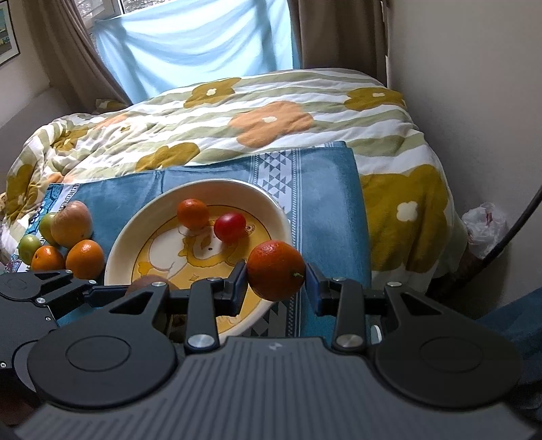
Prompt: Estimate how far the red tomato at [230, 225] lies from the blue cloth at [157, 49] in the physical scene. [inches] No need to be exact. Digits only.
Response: 65

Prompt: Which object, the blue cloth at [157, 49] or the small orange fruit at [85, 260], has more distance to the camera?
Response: blue cloth

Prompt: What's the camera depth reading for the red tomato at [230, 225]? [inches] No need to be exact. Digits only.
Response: 10

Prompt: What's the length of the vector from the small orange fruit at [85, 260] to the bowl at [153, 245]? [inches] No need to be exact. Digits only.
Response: 4

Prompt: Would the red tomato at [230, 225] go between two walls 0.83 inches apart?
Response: Nope

